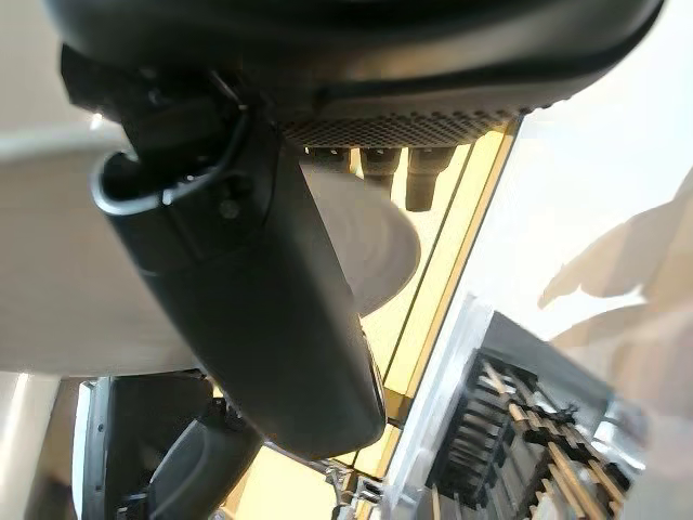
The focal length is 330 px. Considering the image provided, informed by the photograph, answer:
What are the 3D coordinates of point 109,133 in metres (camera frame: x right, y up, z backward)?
(-0.051, 0.029, -0.070)

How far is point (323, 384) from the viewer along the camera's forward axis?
0.080 meters

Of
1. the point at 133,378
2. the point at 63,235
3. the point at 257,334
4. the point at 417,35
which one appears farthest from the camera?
the point at 133,378

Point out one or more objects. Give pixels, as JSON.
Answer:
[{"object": "plate", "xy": [65, 271]}]

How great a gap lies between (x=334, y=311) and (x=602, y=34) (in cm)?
6.2

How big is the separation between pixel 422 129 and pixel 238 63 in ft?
0.125

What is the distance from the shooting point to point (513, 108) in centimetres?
5.9

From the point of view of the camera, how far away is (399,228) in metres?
0.127

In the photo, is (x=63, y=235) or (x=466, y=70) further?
(x=63, y=235)

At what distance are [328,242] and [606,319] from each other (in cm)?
23.7

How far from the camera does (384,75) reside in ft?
0.160

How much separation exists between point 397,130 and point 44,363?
0.536 ft

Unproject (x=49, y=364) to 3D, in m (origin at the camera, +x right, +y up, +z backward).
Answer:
(-0.123, -0.039, -0.135)

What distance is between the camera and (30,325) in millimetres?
118

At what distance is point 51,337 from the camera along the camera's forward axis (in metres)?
0.125

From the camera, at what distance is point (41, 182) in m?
0.077

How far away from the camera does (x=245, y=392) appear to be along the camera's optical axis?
0.074m

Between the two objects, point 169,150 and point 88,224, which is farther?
point 88,224
